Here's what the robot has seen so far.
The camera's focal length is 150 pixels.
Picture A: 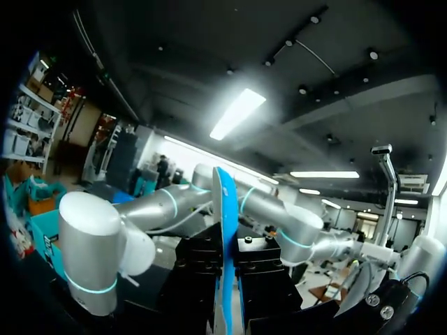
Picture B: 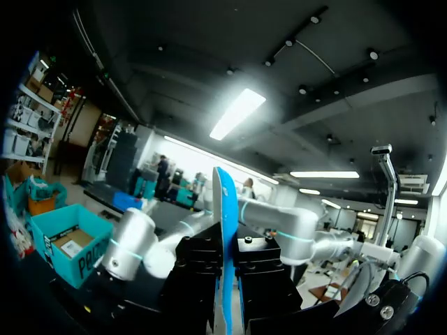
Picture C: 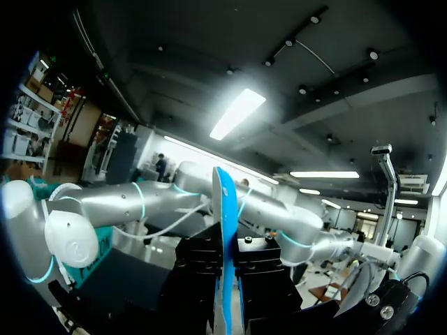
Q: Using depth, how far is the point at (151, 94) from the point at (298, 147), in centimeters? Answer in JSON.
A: {"result_cm": 420}
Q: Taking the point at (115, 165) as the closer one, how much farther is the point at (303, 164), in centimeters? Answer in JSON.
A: {"result_cm": 256}
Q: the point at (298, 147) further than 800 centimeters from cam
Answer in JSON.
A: {"result": false}
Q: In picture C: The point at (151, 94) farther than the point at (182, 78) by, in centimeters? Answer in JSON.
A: {"result_cm": 89}
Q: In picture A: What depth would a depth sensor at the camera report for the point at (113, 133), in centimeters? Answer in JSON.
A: {"result_cm": 335}
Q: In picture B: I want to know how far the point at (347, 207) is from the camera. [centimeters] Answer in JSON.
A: {"result_cm": 422}
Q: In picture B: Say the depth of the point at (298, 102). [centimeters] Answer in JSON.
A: {"result_cm": 213}
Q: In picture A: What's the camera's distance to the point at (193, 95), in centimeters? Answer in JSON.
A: {"result_cm": 297}
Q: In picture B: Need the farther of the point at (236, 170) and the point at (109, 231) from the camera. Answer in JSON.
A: {"result": "point at (236, 170)"}
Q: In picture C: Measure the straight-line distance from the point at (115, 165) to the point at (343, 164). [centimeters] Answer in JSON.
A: {"result_cm": 475}
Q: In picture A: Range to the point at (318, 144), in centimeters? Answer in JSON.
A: {"result_cm": 286}
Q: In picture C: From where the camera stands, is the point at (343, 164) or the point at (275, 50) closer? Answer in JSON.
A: {"result": "point at (275, 50)"}
